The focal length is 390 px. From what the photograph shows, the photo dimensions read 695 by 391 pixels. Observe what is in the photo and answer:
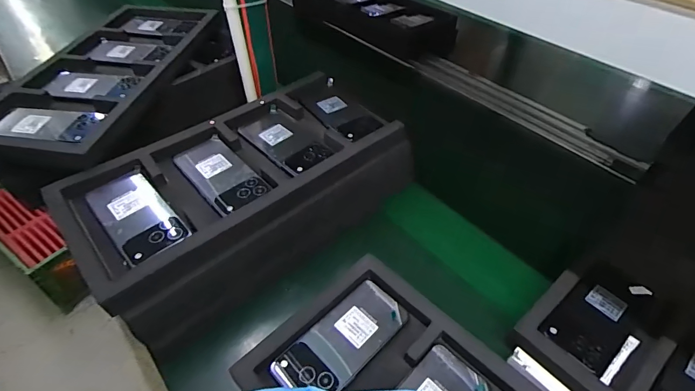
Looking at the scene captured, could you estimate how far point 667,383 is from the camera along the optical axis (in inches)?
17.25

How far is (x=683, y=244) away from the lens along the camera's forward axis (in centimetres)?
51.5

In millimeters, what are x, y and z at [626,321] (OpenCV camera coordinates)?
(350, 158, 494)

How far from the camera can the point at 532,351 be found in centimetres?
47.3

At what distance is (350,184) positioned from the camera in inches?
23.37

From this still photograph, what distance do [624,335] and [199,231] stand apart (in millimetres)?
533

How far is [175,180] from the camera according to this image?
0.588 metres

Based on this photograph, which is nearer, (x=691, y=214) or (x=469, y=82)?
(x=691, y=214)

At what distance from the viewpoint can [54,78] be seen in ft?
3.231

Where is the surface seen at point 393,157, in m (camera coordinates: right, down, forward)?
(0.071, -0.060, 0.618)

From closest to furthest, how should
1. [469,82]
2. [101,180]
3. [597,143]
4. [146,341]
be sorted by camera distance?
[146,341] < [101,180] < [597,143] < [469,82]

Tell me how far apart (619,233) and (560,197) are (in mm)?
248

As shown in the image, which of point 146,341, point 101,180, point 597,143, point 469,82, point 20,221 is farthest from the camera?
point 20,221

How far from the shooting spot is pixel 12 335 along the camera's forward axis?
134.2cm

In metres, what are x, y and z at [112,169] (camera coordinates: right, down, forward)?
(-0.372, -0.040, 0.623)

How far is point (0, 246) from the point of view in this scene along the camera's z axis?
69.43 inches

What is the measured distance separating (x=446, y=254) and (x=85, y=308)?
1.484 m

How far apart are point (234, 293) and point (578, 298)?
457 mm

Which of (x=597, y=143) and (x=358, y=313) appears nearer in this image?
(x=358, y=313)

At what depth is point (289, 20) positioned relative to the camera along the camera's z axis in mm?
1529

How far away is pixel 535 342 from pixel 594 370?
67 millimetres

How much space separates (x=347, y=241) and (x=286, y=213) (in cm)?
12.9

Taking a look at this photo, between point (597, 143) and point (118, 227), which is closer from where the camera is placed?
point (118, 227)
